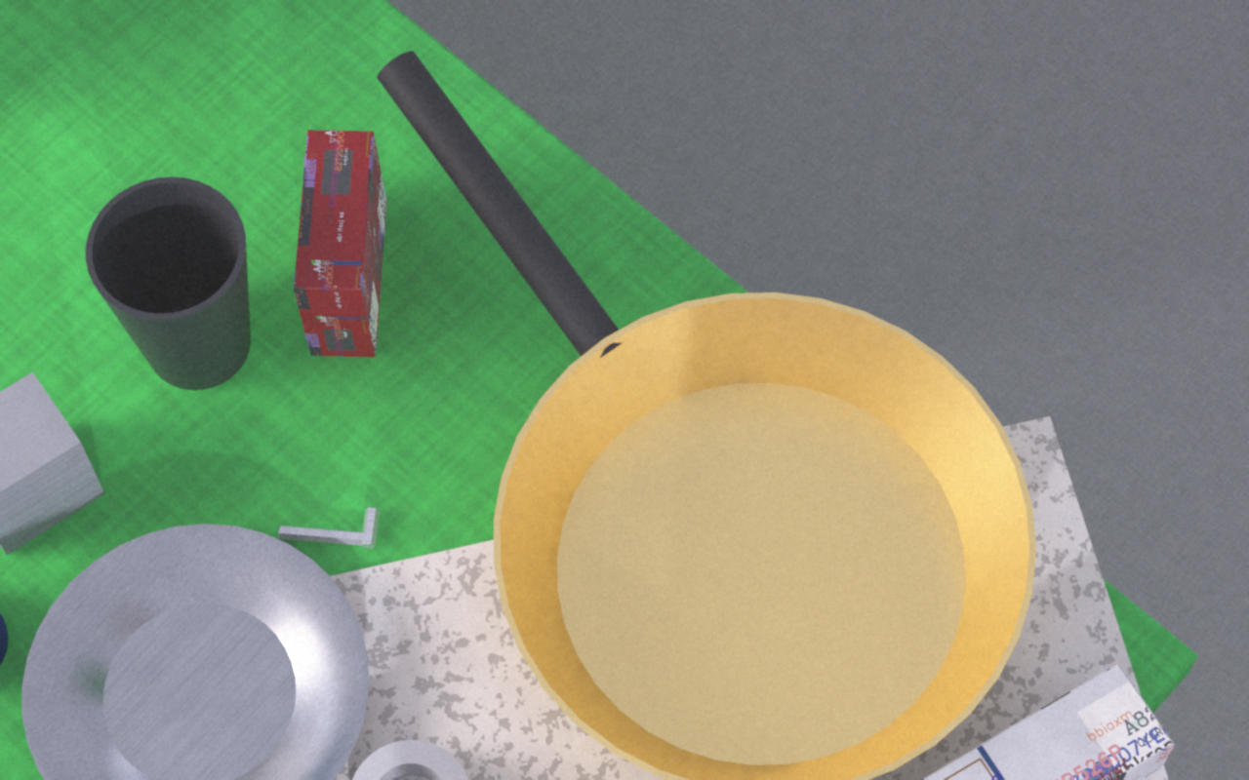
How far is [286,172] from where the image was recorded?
54.66 inches

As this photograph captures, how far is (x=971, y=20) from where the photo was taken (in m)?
2.125

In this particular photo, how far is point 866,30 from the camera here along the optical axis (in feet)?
6.962

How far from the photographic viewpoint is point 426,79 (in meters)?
1.325

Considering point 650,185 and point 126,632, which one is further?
point 650,185

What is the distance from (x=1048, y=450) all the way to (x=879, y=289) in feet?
2.359

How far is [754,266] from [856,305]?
0.257 feet

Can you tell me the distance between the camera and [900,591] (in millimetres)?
1289

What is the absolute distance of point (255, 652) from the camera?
50.41 inches

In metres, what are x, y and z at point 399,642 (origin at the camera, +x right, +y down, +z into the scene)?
(-0.102, 0.114, 1.286)

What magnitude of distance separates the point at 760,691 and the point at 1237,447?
804 mm

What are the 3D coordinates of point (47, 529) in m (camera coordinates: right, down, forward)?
(-0.266, 0.065, 1.312)

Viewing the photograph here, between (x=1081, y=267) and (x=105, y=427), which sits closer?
(x=105, y=427)

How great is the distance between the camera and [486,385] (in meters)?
1.340

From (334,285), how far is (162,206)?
8.7 cm

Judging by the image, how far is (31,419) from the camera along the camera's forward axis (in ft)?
4.162

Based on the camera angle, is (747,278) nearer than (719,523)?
No
